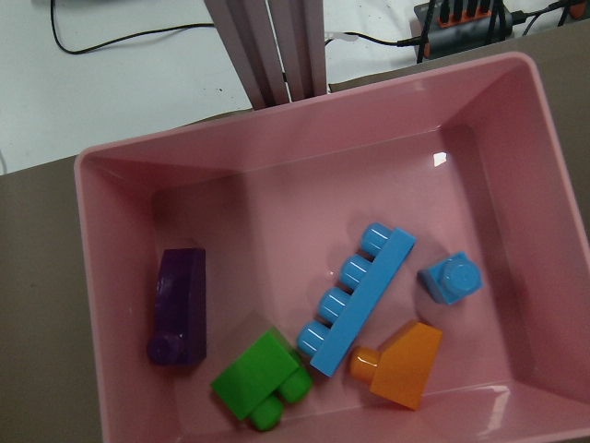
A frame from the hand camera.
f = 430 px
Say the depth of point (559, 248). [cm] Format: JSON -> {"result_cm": 29}
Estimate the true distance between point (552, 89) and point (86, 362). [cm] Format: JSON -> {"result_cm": 49}
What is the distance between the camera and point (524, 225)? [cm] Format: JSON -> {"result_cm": 33}
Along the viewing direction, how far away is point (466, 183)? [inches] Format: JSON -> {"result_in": 15}
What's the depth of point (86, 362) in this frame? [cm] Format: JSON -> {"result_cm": 38}
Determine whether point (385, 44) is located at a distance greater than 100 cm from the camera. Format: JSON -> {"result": false}
